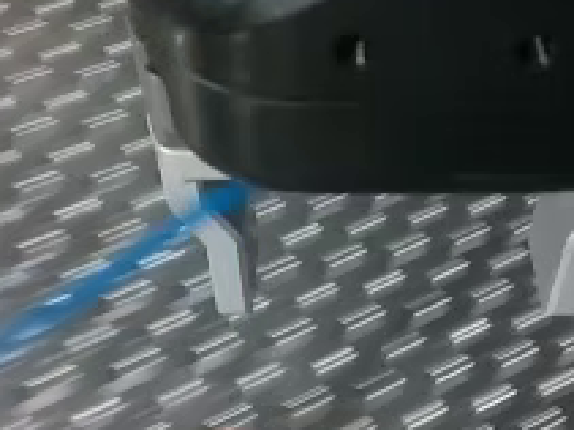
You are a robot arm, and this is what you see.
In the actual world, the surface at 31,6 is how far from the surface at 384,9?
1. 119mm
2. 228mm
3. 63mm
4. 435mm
2
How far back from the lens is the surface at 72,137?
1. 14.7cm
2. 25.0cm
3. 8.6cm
2
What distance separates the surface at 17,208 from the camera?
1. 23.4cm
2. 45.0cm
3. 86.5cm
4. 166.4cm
1
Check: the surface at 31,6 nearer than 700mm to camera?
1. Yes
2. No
1
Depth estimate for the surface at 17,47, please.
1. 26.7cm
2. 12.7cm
1
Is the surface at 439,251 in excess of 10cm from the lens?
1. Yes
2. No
1
